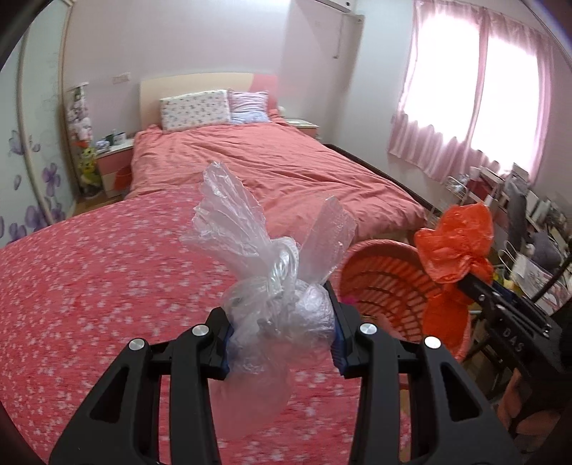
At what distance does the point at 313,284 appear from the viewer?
0.093 meters

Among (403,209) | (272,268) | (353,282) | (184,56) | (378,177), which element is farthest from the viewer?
(184,56)

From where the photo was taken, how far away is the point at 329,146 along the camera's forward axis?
318.9 cm

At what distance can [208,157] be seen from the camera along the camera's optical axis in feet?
4.191

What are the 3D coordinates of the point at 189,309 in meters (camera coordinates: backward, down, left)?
(-0.236, 0.091, 0.115)

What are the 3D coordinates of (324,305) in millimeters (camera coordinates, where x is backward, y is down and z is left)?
(-90, 30, -17)

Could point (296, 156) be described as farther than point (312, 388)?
Yes

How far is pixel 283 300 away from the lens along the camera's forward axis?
8.7 centimetres

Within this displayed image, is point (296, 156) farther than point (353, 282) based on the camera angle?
Yes

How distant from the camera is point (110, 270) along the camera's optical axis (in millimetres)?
251

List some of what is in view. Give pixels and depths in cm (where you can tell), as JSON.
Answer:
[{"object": "basket", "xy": [379, 272], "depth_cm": 43.7}, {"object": "clear bag", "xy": [275, 315]}, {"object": "flowered red cover", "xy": [89, 286]}, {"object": "red bag", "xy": [454, 247], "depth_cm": 14.9}]

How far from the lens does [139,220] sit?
34.6 centimetres

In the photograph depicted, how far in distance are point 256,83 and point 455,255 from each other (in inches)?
100.54

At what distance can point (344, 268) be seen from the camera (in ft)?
1.144

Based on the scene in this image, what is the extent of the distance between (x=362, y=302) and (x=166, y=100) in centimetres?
218.4

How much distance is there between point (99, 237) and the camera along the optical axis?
29.5cm

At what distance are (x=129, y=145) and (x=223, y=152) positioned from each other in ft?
3.378

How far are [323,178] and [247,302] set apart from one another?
1169 mm
